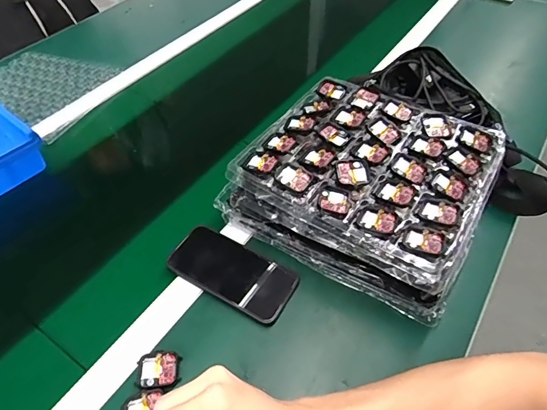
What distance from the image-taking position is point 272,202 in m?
0.495

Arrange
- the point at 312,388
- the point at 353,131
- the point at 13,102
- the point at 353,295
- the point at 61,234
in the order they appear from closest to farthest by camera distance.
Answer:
the point at 312,388
the point at 353,295
the point at 353,131
the point at 13,102
the point at 61,234

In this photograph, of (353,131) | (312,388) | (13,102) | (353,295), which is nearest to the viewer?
(312,388)

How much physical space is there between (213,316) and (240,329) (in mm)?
36

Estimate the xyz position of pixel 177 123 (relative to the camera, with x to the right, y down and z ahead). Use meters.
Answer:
(-0.328, -0.278, 1.370)

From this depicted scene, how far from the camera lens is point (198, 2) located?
1.237 meters

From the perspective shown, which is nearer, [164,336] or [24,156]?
[164,336]

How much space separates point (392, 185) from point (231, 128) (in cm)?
99.8

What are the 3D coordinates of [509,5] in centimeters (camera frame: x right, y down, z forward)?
(57.5, -48.7, 98.0)

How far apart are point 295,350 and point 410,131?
335 millimetres

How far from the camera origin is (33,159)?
62.6 centimetres

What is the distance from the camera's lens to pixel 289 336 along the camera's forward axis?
0.468 meters

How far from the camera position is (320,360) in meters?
0.452

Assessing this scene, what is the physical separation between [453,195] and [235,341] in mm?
310

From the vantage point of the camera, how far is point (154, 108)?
1.333m

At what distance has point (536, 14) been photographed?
95.3cm

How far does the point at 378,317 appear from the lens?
0.484 metres

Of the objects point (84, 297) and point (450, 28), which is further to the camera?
point (450, 28)

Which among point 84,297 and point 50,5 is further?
point 50,5

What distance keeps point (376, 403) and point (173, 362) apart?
218mm

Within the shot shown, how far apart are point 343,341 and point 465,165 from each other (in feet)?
0.870

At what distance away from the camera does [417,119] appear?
0.571m

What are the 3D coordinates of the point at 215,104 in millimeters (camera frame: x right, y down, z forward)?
(-196, -343, 1371)
